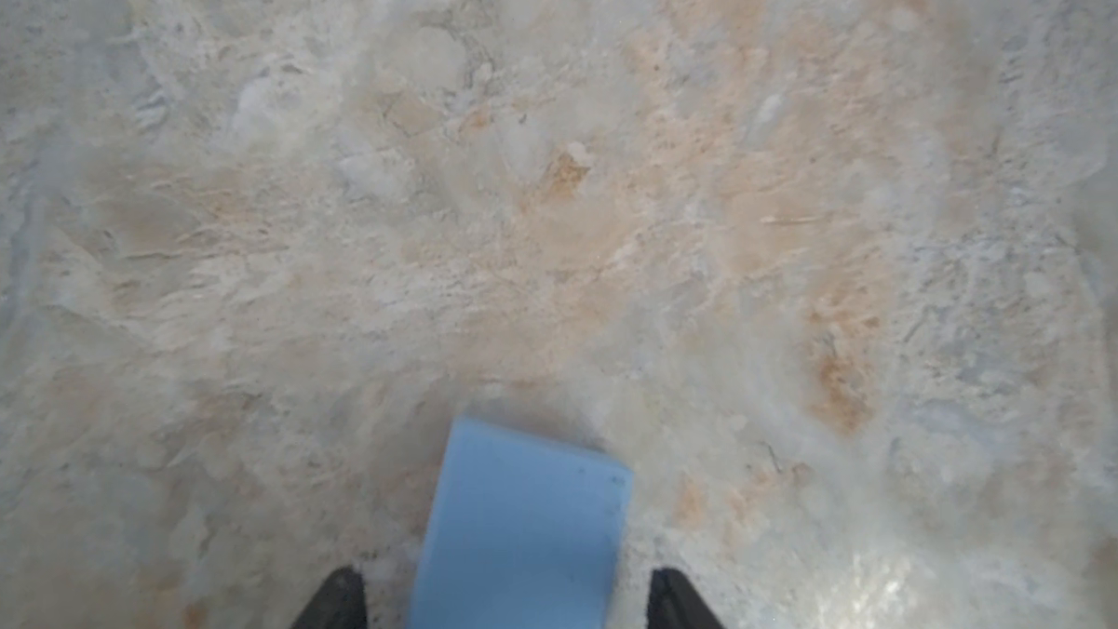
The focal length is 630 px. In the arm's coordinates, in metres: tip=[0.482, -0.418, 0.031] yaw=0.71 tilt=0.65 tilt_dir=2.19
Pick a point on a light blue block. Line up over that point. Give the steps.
Light blue block: at (527, 501)
Spot straight below the gripper: (510, 592)
Gap right in the picture: about 0.003 m
Gap up in the picture: about 0.014 m
Picture right, in the arm's axes = (cos(yaw), sin(yaw)) = (cos(0.71), sin(0.71)) = (0.758, 0.652)
Picture up, in the arm's axes = (-sin(yaw), cos(yaw)) = (-0.652, 0.758)
Move = gap right * picture right + gap up * picture up = 0.003 * (0.758, 0.652) + 0.014 * (-0.652, 0.758) = (-0.007, 0.013) m
New position = tip + move = (0.482, -0.418) + (-0.007, 0.013) = (0.475, -0.405) m
Distance to move = sqrt((-0.007)^2 + 0.013^2) = 0.015 m
Lined up before moving (within 0.02 m)? 0.015 < 0.02, so yes
